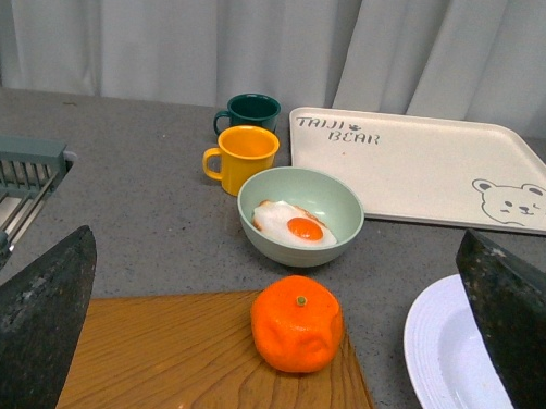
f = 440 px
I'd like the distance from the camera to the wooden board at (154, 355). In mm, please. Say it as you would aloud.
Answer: Three hundred sixty millimetres.
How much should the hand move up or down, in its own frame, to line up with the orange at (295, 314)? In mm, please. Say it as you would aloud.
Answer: Down two hundred millimetres.
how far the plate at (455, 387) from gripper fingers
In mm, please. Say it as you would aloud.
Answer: Three hundred forty-two millimetres.
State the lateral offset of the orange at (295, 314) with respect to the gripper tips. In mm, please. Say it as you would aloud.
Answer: Right thirty-eight millimetres.
